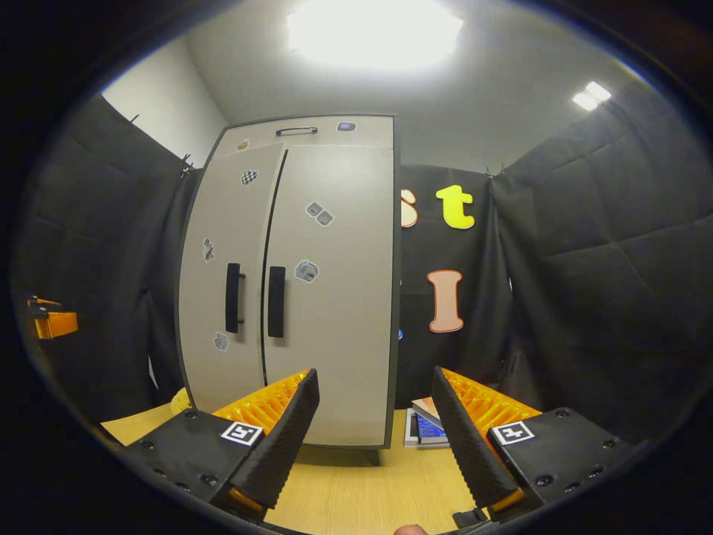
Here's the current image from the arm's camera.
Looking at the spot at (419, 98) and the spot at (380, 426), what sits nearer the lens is the spot at (380, 426).
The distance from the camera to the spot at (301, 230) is 48.8 cm.
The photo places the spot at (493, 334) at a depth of 100.5 cm.
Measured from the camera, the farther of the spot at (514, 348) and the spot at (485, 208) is the spot at (485, 208).
